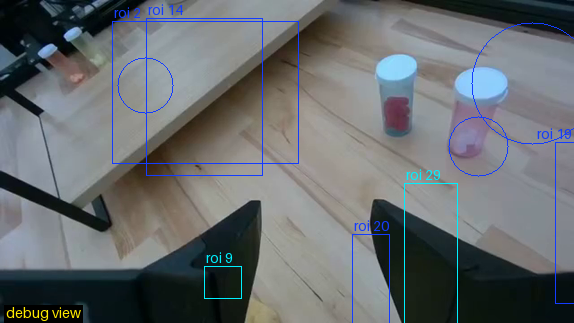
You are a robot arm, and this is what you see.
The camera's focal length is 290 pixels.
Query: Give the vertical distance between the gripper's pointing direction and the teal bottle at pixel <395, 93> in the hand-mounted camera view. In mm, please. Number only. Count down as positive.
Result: -29
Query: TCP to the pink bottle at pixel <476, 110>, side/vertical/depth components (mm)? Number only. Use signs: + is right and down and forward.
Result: +100, -23, +78
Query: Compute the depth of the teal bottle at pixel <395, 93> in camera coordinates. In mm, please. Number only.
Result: 202
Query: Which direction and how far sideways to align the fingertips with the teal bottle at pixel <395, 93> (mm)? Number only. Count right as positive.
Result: +61
